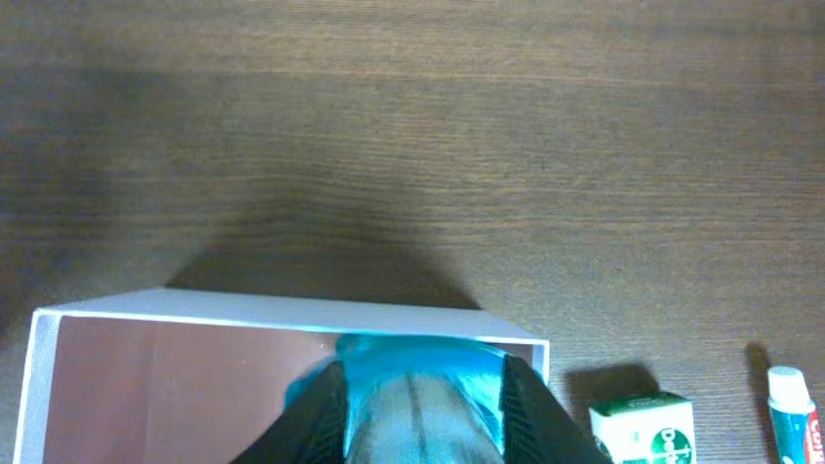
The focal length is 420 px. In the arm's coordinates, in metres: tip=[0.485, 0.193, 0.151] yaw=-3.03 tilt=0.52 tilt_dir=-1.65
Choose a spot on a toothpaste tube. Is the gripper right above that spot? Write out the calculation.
Toothpaste tube: at (788, 406)
Where the gripper would land: (382, 312)
Error right in the image ≈ 0.255 m
Error up in the image ≈ -0.062 m
Image right, in the arm's axes = (cos(yaw), sin(yaw)) = (cos(-3.03), sin(-3.03)) = (-0.994, -0.111)
Image up, in the arm's axes = (-sin(yaw), cos(yaw)) = (0.111, -0.994)
Move = error right × image right + error up × image up = 0.255 × (-0.994, -0.111) + (-0.062) × (0.111, -0.994) = (-0.260, 0.033) m
New position = tip + move = (0.485, 0.193) + (-0.260, 0.033) = (0.225, 0.226) m
Distance to move = √((-0.260)² + 0.033²) = 0.262 m
Lined up (within 0.02 m)? 0.262 ≥ 0.02, so no
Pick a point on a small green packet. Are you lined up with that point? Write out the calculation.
Small green packet: at (643, 425)
Where the gripper would land: (382, 312)
Error right in the image ≈ 0.150 m
Error up in the image ≈ -0.065 m
Image right, in the arm's axes = (cos(yaw), sin(yaw)) = (cos(-3.03), sin(-3.03)) = (-0.994, -0.111)
Image up, in the arm's axes = (-sin(yaw), cos(yaw)) = (0.111, -0.994)
Move = error right × image right + error up × image up = 0.150 × (-0.994, -0.111) + (-0.065) × (0.111, -0.994) = (-0.156, 0.048) m
New position = tip + move = (0.485, 0.193) + (-0.156, 0.048) = (0.329, 0.241) m
Distance to move = √((-0.156)² + 0.048²) = 0.163 m
Lined up (within 0.02 m)? 0.163 ≥ 0.02, so no
